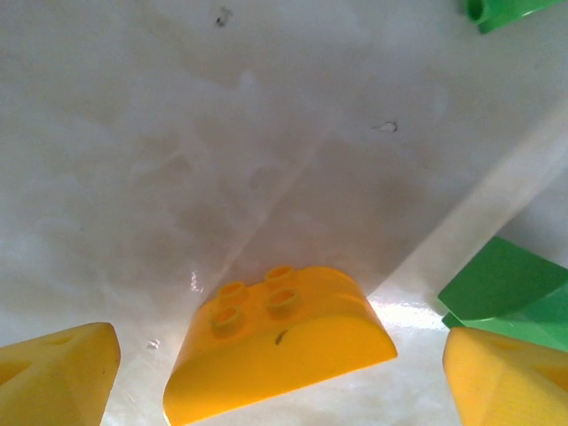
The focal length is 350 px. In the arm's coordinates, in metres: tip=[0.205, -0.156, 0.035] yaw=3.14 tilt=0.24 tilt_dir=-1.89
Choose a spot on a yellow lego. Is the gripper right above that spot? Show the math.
Yellow lego: at (277, 336)
Spot straight below the gripper: (281, 343)
Offset right in the image ~ -0.001 m
Offset up in the image ~ 0.005 m
Image right, in the arm's axes = (cos(yaw), sin(yaw)) = (cos(3.14), sin(3.14)) = (-1.000, 0.002)
Image up, in the arm's axes = (-sin(yaw), cos(yaw)) = (-0.002, -1.000)
Move = offset right * image right + offset up * image up = -0.001 * (-1.000, 0.002) + 0.005 * (-0.002, -1.000) = (0.001, -0.005) m
New position = tip + move = (0.205, -0.156) + (0.001, -0.005) = (0.206, -0.161) m
Distance to move = sqrt(0.001**2 + (-0.005)**2) = 0.005 m
Lined up (within 0.02 m)? 0.005 < 0.02, so yes
